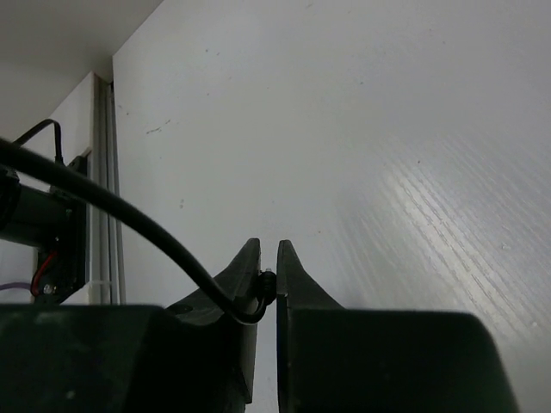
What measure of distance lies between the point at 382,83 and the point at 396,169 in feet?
0.222

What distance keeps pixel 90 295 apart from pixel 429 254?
0.987 ft

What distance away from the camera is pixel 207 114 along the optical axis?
32.9 cm

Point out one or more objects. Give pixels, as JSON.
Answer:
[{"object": "cable", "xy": [129, 216]}]

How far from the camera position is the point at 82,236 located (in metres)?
0.367

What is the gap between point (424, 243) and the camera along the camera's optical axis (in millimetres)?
174

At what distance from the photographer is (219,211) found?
0.269 metres

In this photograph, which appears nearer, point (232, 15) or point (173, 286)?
point (173, 286)

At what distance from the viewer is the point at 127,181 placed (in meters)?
0.368

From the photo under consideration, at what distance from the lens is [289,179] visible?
0.241m

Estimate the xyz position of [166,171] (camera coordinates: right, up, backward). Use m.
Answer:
(-0.115, 0.032, -0.333)

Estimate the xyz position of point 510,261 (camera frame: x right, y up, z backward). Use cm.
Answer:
(10.3, -2.6, -15.1)

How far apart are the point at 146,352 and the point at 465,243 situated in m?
0.167

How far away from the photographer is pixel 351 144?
222mm

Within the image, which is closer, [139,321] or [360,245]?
[139,321]

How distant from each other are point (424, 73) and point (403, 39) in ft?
0.123

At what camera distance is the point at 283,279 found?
0.096 m

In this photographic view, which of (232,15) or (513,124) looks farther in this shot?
(232,15)
